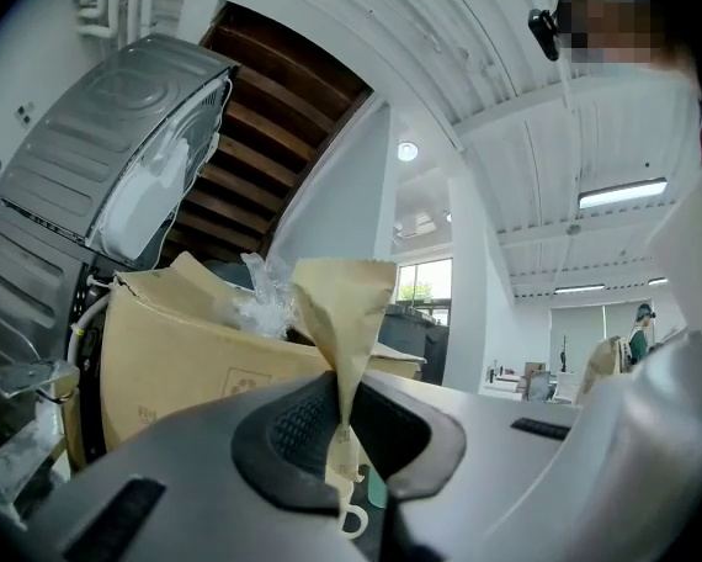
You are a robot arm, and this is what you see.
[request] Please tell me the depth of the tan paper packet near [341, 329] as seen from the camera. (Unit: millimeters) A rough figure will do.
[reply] 85
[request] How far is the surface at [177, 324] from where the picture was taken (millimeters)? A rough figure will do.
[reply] 143
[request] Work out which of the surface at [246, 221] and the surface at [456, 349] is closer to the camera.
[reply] surface at [456, 349]
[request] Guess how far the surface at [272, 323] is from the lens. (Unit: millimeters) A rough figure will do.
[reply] 313
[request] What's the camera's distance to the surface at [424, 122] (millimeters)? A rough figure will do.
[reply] 1131
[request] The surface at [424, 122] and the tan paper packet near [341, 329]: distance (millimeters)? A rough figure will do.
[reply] 1713
